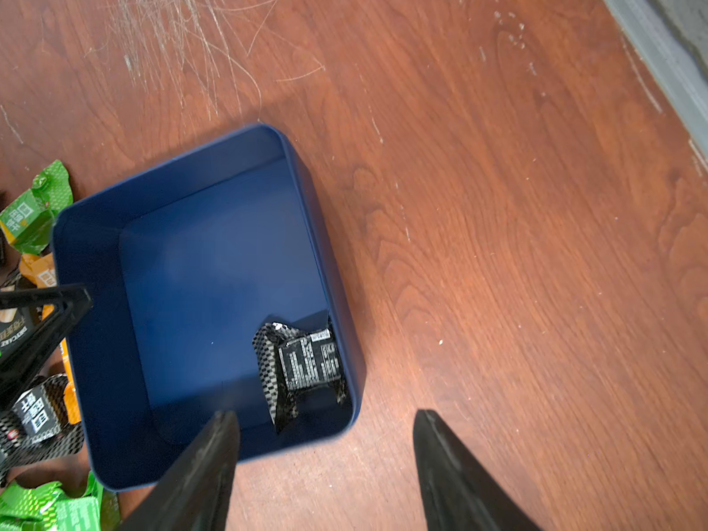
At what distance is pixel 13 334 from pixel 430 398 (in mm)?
362

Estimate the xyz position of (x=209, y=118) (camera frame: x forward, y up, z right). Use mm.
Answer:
(251, 120, -128)

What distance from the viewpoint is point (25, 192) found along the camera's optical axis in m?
0.247

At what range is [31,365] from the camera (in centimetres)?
17.1

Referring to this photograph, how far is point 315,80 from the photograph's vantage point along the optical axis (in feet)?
0.806

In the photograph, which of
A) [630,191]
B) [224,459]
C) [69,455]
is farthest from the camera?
[69,455]

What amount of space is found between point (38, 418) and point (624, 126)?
1.647 ft

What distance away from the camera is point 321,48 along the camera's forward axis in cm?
24.7

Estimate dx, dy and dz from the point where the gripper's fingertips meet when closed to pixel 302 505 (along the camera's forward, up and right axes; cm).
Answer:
(13.2, -12.2, -3.3)

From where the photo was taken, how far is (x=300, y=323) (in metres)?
0.232

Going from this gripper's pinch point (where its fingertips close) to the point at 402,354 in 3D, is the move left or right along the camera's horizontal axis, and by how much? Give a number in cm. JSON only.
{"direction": "right", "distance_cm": 4.3}

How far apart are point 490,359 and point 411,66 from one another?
0.217 meters

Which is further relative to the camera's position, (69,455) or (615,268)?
(69,455)

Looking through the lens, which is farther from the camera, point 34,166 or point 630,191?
point 34,166

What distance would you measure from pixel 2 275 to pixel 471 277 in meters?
0.431

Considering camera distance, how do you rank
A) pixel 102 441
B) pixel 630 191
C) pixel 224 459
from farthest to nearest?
pixel 630 191 → pixel 102 441 → pixel 224 459

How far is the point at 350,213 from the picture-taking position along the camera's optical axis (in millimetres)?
235

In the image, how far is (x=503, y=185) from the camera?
22.9 centimetres

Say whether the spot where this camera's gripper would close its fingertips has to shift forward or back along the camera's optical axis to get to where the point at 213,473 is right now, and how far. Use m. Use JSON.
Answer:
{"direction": "back", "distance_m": 0.027}

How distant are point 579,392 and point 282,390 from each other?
0.676ft

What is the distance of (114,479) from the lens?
195 millimetres

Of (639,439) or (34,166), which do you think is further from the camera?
(34,166)

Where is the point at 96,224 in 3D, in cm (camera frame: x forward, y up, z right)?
(23.2, 3.2, -21.7)

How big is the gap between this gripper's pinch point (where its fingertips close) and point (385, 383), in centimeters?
13.8

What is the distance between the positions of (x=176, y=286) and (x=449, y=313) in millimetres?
222

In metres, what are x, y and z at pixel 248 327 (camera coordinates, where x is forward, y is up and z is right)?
(0.235, -0.047, -0.086)

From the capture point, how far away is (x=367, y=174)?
0.236 m
